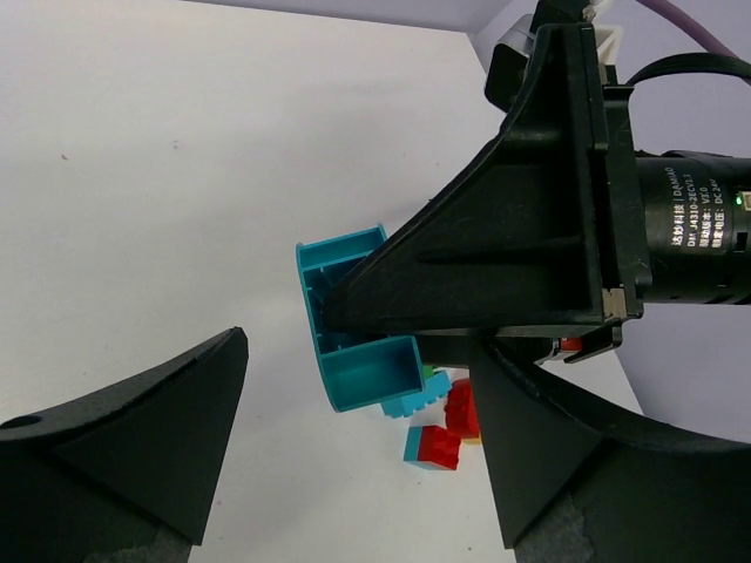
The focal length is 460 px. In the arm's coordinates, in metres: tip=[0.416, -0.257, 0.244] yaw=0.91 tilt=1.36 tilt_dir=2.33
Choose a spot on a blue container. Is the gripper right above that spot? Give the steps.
Blue container: at (366, 370)
Spot straight below the gripper: (355, 338)
Gap right in the image ≈ -0.002 m
Gap up in the image ≈ -0.013 m
Image right, in the arm's axes = (cos(yaw), sin(yaw)) = (cos(0.91), sin(0.91)) = (0.614, 0.790)
Image up, in the arm's axes = (-sin(yaw), cos(yaw)) = (-0.790, 0.614)
Move = gap right × image right + gap up × image up = -0.002 × (0.614, 0.790) + (-0.013) × (-0.790, 0.614) = (0.009, -0.010) m
Target = tip + move = (0.416, -0.257) + (0.009, -0.010) = (0.425, -0.267) m
Distance to move = √(0.009² + (-0.010)²) = 0.013 m
Lined up (within 0.02 m)? 0.013 < 0.02, so yes
